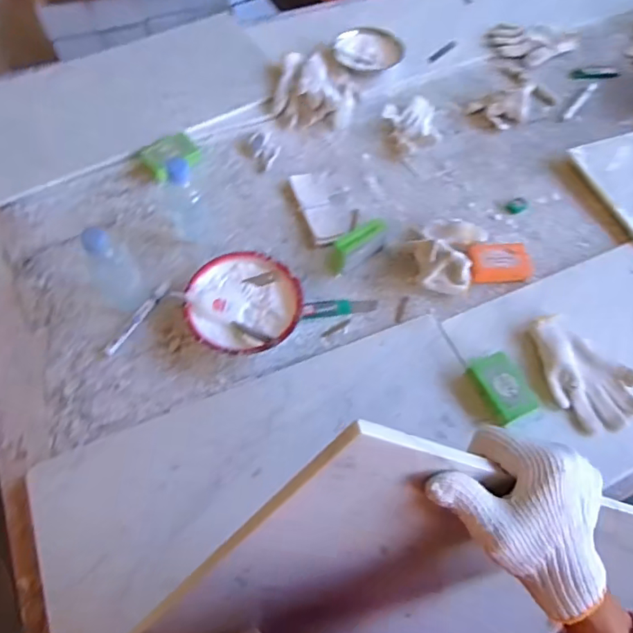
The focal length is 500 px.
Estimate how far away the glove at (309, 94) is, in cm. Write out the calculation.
Opposite edges: (271, 96), (357, 96)
Actual size ≈ 17.6 cm
Apparent size = 357 - 271 = 86 px
Depth = focal length × actual size / apparent size = 500 × 17.6 / 86 = 102.3 cm
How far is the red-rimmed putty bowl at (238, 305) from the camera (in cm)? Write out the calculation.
Opposite edges: (184, 304), (304, 304)
Actual size ≈ 18.3 cm
Apparent size = 304 - 184 = 120 px
Depth = focal length × actual size / apparent size = 500 × 18.3 / 120 = 76.2 cm
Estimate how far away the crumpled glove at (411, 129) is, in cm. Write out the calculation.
Opposite edges: (390, 103), (409, 155)
Actual size ≈ 10.9 cm
Apparent size = √((409 - 390)² + (155 - 103)²) = 55 px
Depth = focal length × actual size / apparent size = 500 × 10.9 / 55 = 99.1 cm
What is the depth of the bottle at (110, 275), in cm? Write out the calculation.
Opposite edges: (85, 229), (137, 308)
Actual size ≈ 13.7 cm
Apparent size = √((137 - 85)² + (308 - 229)²) = 95 px
Depth = focal length × actual size / apparent size = 500 × 13.7 / 95 = 72.1 cm
